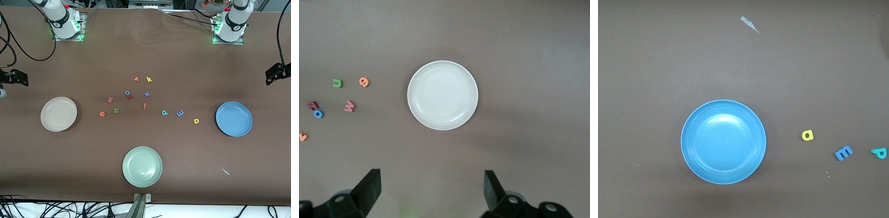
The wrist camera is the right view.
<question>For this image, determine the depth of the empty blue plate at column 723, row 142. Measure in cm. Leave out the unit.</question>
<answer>56.9</answer>
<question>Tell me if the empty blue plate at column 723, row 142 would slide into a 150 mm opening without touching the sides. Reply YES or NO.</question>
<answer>NO</answer>
